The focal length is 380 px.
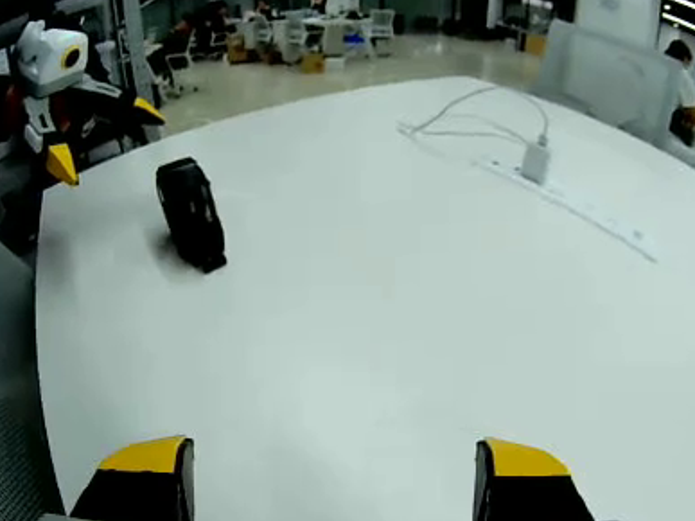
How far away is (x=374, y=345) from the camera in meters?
0.261

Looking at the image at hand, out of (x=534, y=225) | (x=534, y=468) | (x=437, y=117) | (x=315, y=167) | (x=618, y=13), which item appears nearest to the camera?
(x=534, y=468)

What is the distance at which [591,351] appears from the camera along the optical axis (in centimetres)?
24.7

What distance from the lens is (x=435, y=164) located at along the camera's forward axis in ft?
1.544

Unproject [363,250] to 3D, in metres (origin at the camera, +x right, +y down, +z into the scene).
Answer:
(0.014, -0.009, 0.340)

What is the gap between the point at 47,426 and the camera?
0.193 metres

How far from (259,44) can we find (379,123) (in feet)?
14.773

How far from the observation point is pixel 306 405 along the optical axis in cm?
22.6

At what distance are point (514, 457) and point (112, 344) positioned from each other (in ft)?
0.944

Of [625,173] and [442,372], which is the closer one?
[442,372]

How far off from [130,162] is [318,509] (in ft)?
1.925

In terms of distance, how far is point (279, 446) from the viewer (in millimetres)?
204

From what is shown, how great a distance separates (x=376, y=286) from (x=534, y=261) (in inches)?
6.08

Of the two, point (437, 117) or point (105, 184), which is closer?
point (105, 184)

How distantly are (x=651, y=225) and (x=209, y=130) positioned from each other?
2.260ft

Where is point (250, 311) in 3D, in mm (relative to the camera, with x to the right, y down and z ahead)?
(-75, 40, 286)

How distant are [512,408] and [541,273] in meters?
0.145

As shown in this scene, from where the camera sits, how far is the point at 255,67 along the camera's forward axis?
4.179 m

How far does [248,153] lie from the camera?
503mm

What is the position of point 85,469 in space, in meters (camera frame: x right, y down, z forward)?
(-0.167, 0.137, 0.175)

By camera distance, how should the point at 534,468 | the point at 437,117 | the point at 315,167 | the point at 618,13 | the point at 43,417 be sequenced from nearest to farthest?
the point at 534,468 → the point at 43,417 → the point at 315,167 → the point at 437,117 → the point at 618,13

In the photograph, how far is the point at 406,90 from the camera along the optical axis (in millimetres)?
743

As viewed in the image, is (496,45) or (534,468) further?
(496,45)
